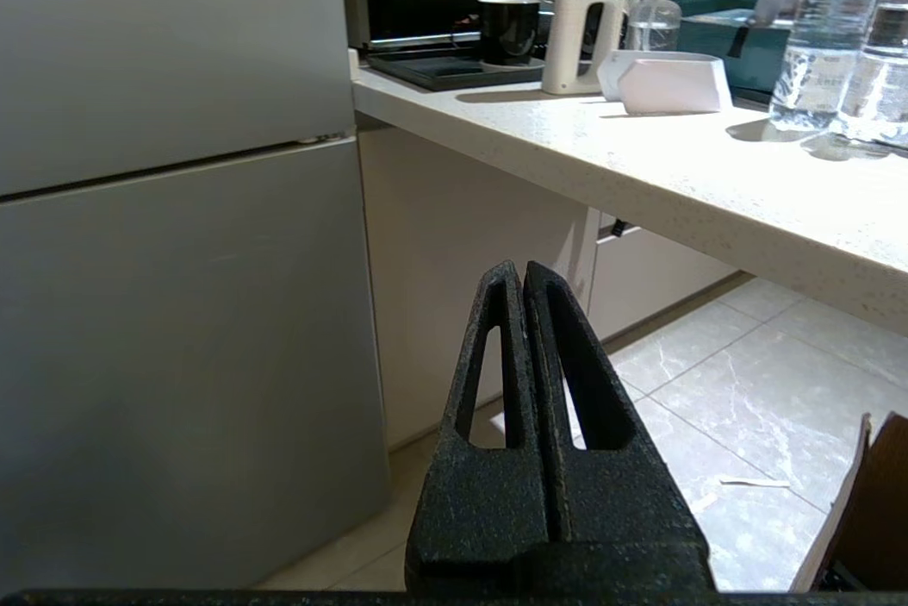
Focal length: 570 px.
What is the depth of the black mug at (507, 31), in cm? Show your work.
Physical size ≈ 8.2 cm
Endpoints: (481, 31), (537, 31)
Size in pixels = 537 - 481 = 56 px
Distance = focal length × physical size / size in pixels = 570 × 8.2 / 56 = 83.5 cm
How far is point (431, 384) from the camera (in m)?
1.22
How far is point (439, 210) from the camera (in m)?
1.02
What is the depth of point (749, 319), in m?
1.82
